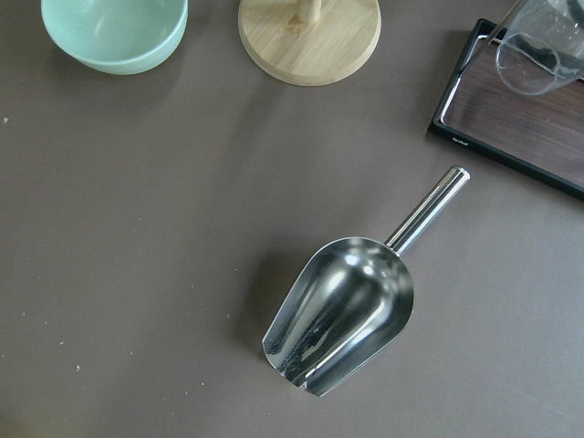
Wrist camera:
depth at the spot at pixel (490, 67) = 43.7 cm.
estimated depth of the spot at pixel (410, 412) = 37.6 cm.
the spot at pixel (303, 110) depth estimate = 43.1 cm.
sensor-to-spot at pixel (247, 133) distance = 42.5 cm.
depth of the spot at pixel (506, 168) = 42.2 cm.
